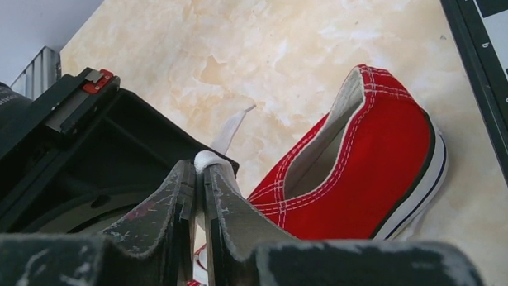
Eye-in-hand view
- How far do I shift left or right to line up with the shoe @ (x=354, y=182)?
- right by 8.0 centimeters
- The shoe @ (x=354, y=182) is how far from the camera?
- approx. 18.3 centimeters
